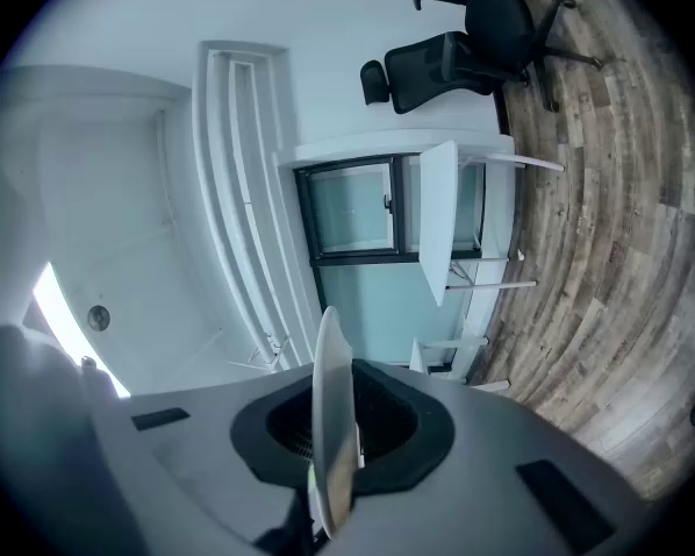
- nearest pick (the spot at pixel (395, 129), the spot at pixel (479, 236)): spot at pixel (395, 129)
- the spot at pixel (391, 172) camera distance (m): 1.3
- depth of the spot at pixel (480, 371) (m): 1.5
